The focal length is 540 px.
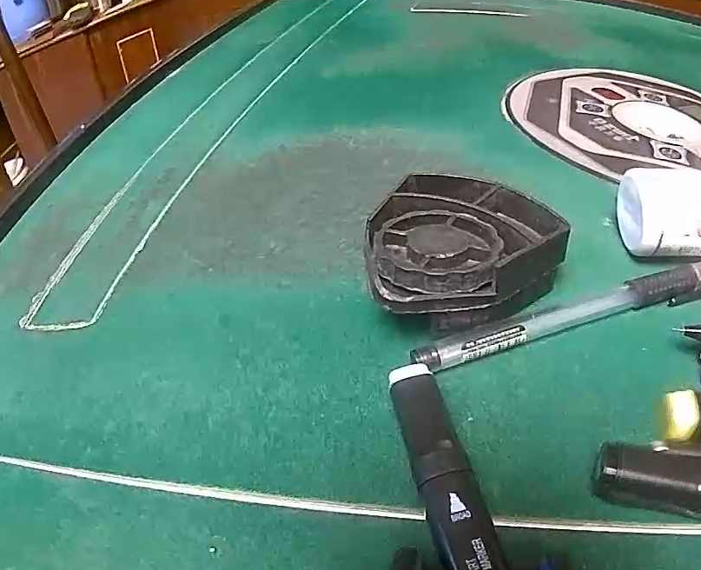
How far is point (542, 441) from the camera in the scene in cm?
13.6

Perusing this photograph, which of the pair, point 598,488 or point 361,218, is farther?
point 361,218

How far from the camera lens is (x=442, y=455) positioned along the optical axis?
12.6cm

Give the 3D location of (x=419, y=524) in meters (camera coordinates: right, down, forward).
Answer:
(0.016, 0.060, 0.124)

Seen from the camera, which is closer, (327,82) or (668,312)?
(668,312)

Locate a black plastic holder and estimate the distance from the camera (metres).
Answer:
(460, 246), 0.160 metres

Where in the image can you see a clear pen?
(556,320)

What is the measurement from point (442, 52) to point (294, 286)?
27.9 centimetres

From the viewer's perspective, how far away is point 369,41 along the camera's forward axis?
43.0 centimetres

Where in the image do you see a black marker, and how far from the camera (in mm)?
(478,541), 106 mm

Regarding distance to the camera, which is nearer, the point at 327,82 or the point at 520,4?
the point at 327,82

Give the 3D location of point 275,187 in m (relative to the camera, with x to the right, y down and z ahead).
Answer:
(-0.037, -0.048, 0.255)

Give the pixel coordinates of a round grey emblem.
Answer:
[651, 124]

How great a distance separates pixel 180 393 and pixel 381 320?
7.2 centimetres

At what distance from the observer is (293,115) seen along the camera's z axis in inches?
12.57

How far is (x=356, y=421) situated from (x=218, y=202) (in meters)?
0.15

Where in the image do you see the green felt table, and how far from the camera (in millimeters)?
(156,367), 180 millimeters

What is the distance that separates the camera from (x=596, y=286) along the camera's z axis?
180 mm

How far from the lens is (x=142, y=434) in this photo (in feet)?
0.52

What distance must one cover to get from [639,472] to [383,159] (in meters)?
0.19

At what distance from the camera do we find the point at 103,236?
0.833 ft

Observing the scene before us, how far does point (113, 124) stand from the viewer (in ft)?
1.25
